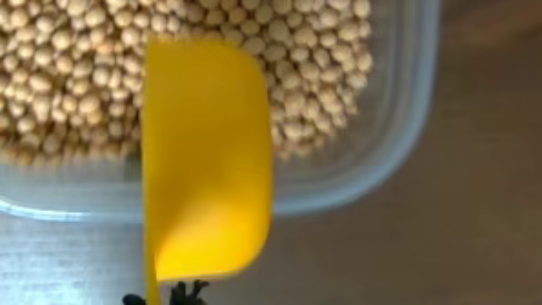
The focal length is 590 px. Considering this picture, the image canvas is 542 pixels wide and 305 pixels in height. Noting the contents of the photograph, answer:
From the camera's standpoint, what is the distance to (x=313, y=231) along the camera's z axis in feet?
0.93

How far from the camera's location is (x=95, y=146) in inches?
7.87

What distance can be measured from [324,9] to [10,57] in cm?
10.7

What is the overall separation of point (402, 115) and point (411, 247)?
0.12m

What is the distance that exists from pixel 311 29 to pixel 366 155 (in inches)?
1.78

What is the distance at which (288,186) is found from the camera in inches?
7.96

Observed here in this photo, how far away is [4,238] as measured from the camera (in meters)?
0.25

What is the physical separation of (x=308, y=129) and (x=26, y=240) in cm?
13.9

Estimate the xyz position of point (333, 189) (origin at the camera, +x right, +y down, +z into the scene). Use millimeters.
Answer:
(19, 12, 199)

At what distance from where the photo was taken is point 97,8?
18.8 centimetres

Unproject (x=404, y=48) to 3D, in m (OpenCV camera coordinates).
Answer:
(0.041, -0.033, 0.198)

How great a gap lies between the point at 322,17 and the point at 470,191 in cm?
13.2

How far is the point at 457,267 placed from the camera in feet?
1.00

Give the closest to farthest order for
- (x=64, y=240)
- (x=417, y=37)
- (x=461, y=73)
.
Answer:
1. (x=417, y=37)
2. (x=64, y=240)
3. (x=461, y=73)

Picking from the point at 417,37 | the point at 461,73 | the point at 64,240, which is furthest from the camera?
the point at 461,73

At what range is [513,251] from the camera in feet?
1.01

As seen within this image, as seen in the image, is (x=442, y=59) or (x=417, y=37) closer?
(x=417, y=37)

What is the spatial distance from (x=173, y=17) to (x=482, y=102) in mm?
155

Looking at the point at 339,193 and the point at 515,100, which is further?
the point at 515,100

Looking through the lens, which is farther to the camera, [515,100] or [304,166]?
[515,100]

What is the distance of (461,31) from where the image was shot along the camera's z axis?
274 mm

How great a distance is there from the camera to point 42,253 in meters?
0.26

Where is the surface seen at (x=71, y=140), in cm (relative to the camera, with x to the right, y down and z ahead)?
(-6.9, -0.4, 19.8)
